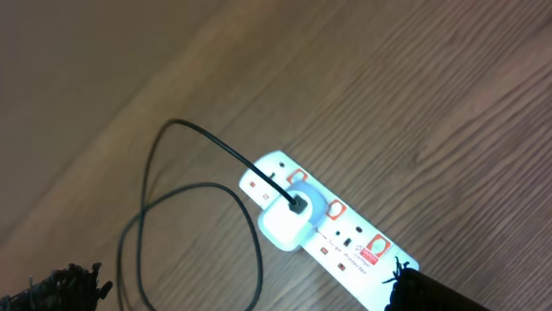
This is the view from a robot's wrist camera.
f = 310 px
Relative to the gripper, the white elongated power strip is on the right.
